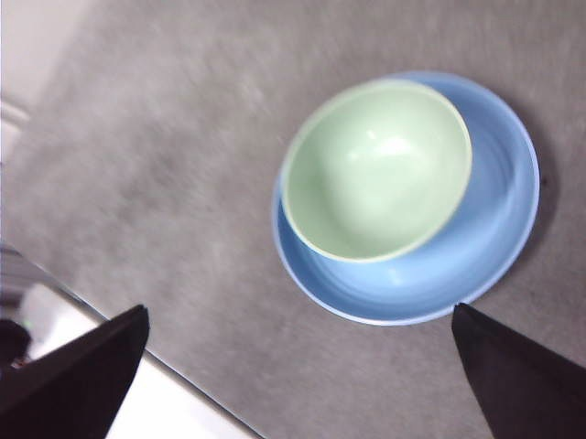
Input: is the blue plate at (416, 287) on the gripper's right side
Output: Yes.
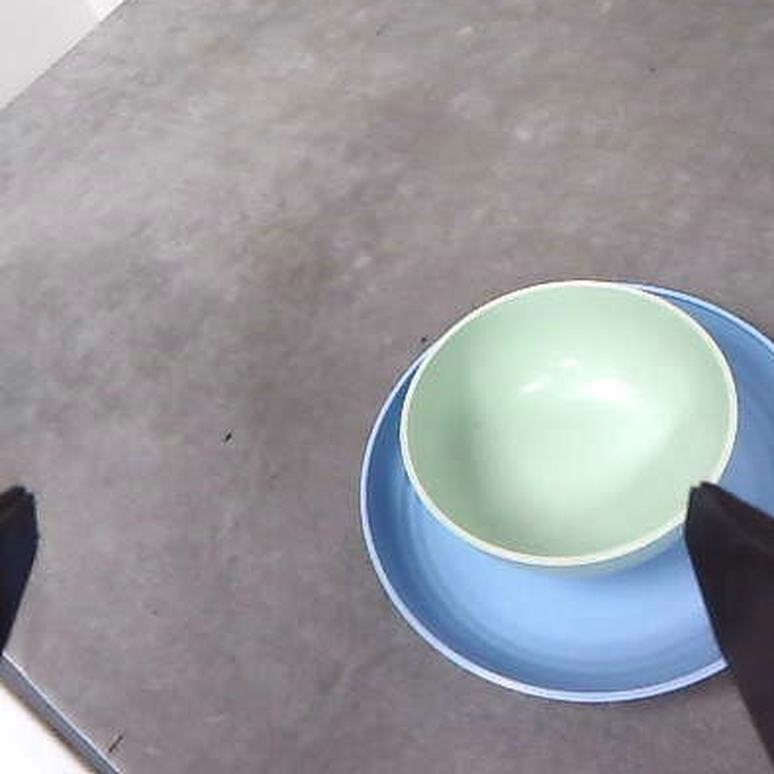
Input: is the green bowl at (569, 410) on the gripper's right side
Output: Yes.
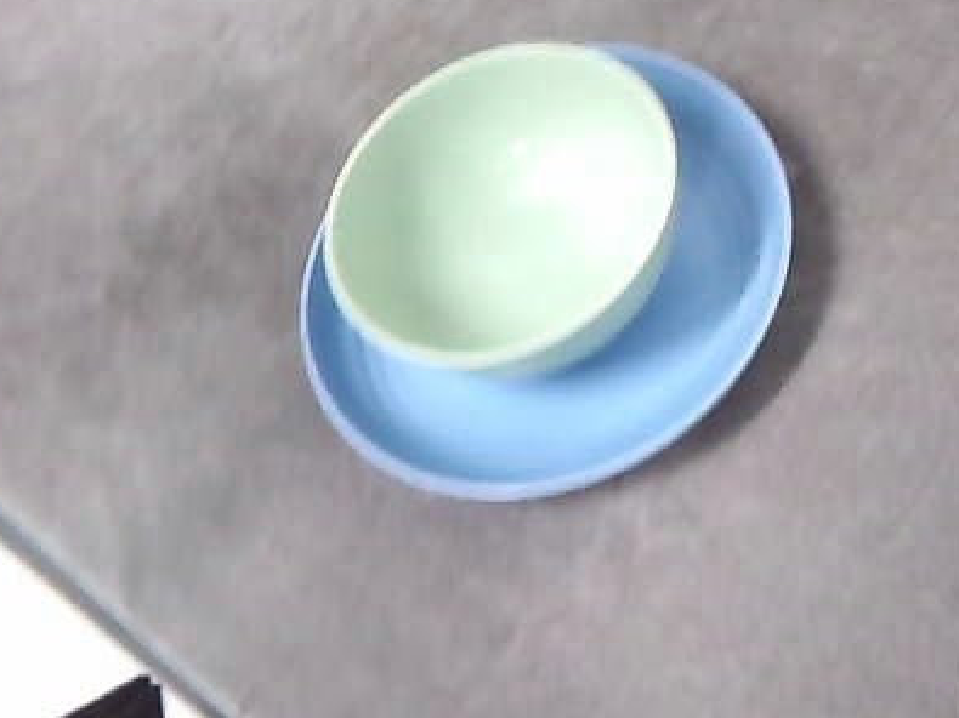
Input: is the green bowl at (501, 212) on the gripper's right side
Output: No.
